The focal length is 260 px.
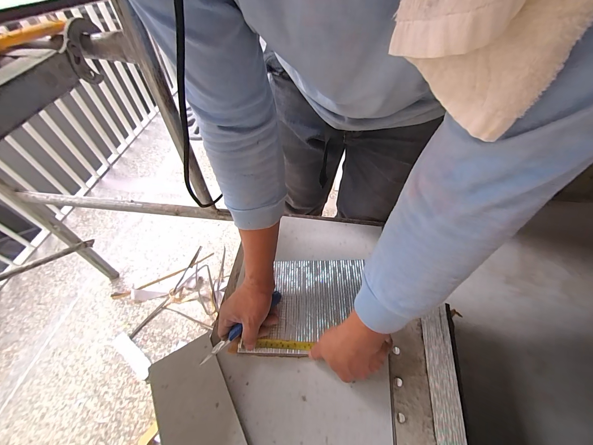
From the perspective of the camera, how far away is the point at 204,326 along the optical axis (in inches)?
38.02

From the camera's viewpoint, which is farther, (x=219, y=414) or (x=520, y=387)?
(x=520, y=387)

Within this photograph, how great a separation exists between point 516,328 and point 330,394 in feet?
2.918

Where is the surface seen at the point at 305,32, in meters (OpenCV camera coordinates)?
(0.007, -0.150, 0.203)

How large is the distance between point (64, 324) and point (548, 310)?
6.004 ft

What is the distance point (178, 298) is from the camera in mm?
1033

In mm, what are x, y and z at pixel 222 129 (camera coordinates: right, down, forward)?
(-88, -110, 304)

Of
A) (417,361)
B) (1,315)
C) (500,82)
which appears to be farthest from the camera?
(1,315)

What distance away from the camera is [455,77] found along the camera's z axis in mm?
154

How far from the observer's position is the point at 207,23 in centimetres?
21.6

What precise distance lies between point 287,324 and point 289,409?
0.430ft

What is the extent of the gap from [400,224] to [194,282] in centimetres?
99.1

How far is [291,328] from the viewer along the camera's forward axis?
1.575 feet

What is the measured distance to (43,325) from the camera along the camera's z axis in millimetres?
987

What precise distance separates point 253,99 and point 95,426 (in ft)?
3.623

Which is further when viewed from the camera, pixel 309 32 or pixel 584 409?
pixel 584 409

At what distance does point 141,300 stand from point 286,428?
2.874 ft

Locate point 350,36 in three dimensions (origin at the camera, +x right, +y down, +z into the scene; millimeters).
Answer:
(43, -146, 202)

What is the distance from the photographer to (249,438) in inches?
15.60

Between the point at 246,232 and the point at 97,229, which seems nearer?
the point at 246,232

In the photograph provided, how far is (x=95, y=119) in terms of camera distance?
1.453 metres

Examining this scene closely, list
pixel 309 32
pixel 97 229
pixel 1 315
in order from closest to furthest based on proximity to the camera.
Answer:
pixel 309 32 → pixel 1 315 → pixel 97 229

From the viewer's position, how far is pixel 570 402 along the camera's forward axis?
2.518 ft
